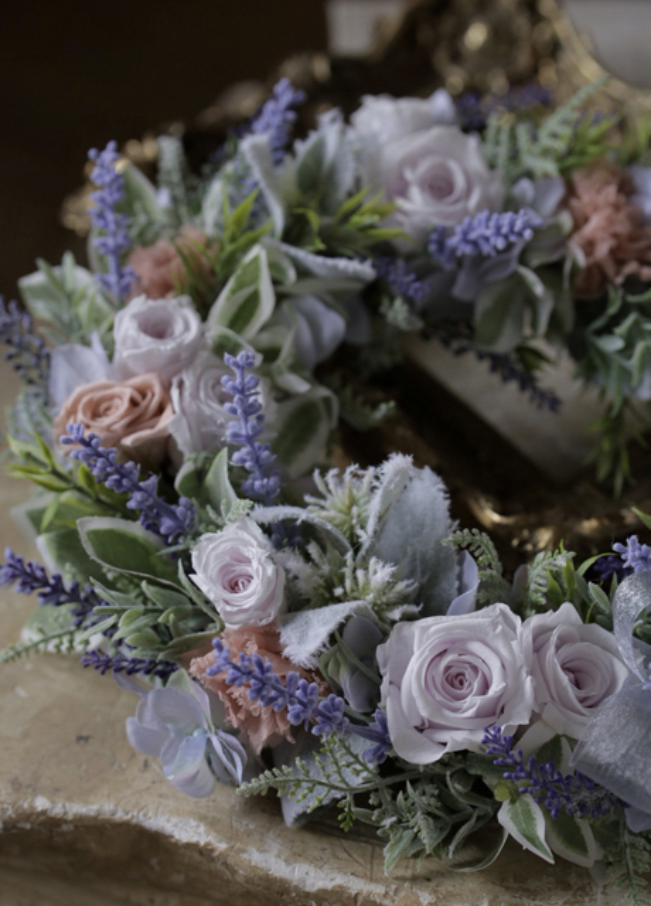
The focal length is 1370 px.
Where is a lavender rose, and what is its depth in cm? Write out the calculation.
Position in the image: (453, 681)
Endpoints: (389, 731), (520, 624)
Size in the image = √((520 − 389)² + (731 − 624)²) = 169 px
Actual size ≈ 5.3 cm
Depth = focal length × actual size / size in the image = 1370 × 5.3 / 169 = 43.0 cm
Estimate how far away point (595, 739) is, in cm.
42.5
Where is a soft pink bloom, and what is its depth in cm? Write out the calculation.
Position in the image: (433, 179)
Endpoints: (363, 167), (503, 190)
Size in the image = √((503 − 363)² + (190 − 167)²) = 142 px
Actual size ≈ 6.1 cm
Depth = focal length × actual size / size in the image = 1370 × 6.1 / 142 = 58.9 cm
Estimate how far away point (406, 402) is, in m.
0.66
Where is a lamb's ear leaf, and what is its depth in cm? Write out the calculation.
Position in the image: (421, 540)
Endpoints: (413, 472), (433, 615)
Size in the image = √((433 − 413)² + (615 − 472)²) = 144 px
Actual size ≈ 4.9 cm
Depth = focal length × actual size / size in the image = 1370 × 4.9 / 144 = 46.6 cm
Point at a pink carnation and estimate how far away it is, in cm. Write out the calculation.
Position in the image: (238, 698)
Endpoints: (237, 629), (263, 746)
Size in the image = √((263 − 237)² + (746 − 629)²) = 120 px
Actual size ≈ 3.9 cm
Depth = focal length × actual size / size in the image = 1370 × 3.9 / 120 = 44.5 cm
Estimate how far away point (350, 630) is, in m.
0.45
